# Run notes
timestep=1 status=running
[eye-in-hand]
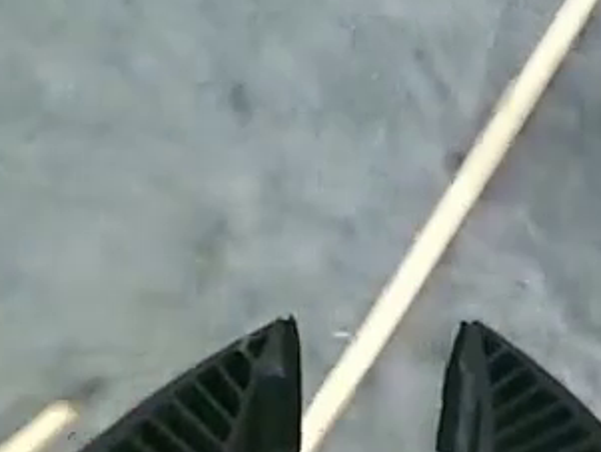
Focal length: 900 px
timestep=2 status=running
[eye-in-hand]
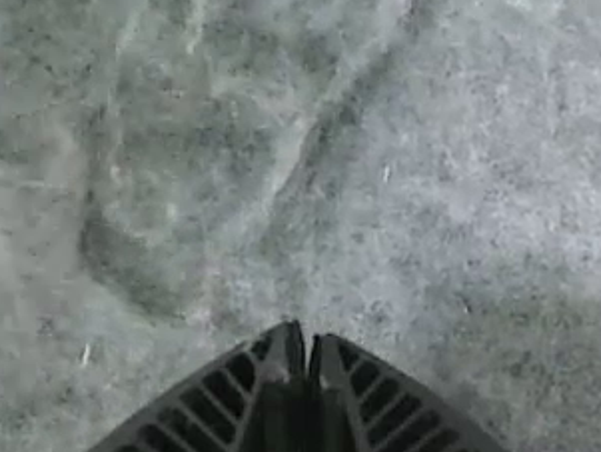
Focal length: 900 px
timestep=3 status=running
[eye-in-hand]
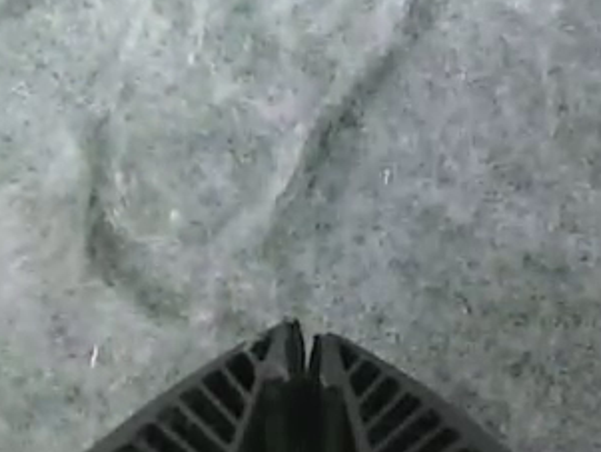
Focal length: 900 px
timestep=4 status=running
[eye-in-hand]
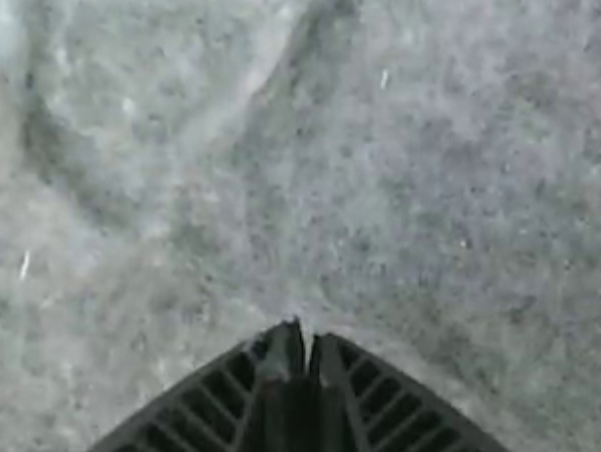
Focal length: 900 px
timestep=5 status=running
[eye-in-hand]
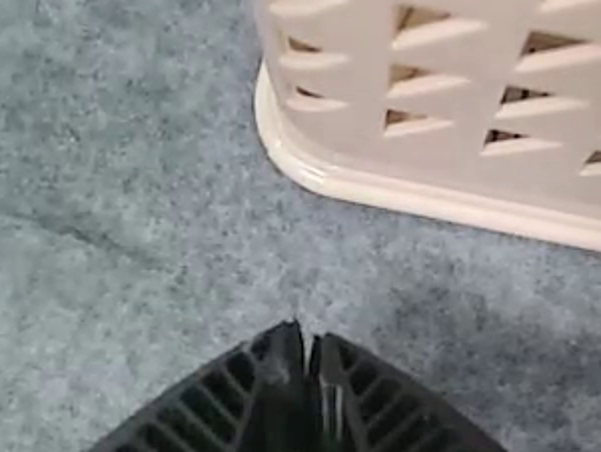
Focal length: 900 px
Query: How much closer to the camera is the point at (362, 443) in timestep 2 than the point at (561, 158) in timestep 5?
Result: 29 mm
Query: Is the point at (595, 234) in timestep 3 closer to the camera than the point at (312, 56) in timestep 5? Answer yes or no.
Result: No
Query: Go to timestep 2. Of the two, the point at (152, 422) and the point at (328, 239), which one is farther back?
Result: The point at (328, 239)
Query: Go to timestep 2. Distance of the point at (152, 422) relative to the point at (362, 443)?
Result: 24 mm
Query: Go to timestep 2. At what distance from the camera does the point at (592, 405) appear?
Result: 157 mm
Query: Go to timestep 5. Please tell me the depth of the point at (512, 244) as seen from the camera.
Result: 162 mm
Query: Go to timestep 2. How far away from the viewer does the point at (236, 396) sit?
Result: 115 mm
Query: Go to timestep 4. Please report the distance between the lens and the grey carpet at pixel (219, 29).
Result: 146 mm
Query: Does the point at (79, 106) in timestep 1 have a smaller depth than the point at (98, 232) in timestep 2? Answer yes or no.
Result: No
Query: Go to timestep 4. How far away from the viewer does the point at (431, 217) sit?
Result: 141 mm
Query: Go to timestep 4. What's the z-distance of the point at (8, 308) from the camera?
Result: 146 mm
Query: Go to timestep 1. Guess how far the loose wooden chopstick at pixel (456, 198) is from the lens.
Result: 193 mm
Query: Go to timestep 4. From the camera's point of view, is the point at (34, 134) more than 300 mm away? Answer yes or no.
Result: No
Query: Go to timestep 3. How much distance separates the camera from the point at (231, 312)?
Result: 170 mm
